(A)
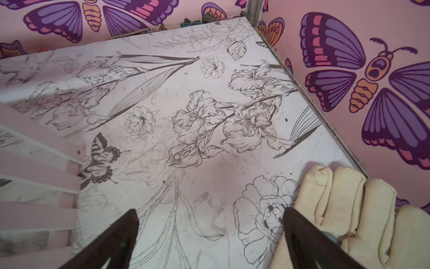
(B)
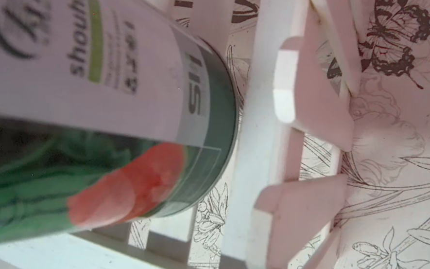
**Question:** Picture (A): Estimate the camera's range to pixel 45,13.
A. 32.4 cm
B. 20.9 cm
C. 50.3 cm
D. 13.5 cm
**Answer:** A.

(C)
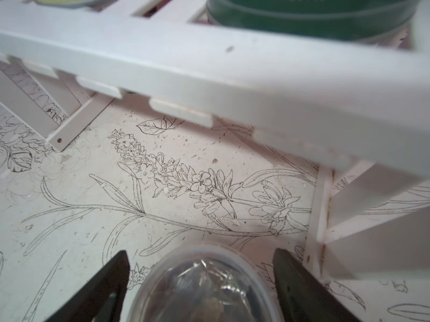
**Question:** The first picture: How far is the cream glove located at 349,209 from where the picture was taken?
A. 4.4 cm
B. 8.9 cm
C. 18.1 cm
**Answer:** C.

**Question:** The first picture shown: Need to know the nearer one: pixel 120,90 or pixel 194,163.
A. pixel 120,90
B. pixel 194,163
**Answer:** B.

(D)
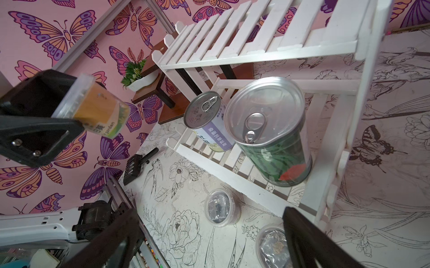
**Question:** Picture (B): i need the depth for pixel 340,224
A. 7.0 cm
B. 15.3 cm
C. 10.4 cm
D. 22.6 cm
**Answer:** D.

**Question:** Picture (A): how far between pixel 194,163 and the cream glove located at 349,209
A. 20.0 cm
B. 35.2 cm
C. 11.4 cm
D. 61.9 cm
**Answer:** A.

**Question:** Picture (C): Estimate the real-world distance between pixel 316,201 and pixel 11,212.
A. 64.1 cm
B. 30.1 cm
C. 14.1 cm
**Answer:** B.

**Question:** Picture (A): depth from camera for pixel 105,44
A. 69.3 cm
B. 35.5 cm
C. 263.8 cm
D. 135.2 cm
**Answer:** B.

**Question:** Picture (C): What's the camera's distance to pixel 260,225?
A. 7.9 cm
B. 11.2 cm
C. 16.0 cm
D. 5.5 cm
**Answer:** C.

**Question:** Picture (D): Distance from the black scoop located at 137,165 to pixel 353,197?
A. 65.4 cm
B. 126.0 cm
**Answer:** A.

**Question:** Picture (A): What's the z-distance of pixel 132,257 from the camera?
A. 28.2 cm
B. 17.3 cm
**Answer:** B.

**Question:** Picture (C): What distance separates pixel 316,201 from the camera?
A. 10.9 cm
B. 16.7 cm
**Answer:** B.

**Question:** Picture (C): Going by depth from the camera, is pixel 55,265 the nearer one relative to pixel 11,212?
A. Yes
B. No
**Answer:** A.

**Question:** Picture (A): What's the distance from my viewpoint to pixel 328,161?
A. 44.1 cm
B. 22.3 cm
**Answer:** B.

